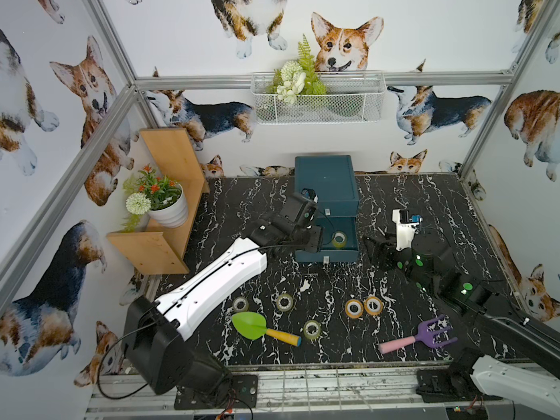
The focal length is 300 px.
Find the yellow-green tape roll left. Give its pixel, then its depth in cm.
(240, 304), 89.9 cm
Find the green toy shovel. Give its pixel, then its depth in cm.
(252, 325), 84.6 cm
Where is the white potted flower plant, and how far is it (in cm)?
(148, 194), 88.8 cm
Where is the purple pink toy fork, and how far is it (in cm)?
(427, 335), 83.9 cm
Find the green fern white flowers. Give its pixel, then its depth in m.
(294, 78), 0.806 m
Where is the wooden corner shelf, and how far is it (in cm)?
(159, 249), 83.9 cm
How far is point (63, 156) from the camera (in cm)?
70.8
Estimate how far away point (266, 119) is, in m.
0.915
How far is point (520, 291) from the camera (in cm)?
97.0
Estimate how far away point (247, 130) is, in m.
1.110
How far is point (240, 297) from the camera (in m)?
0.912
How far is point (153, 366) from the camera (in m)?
0.418
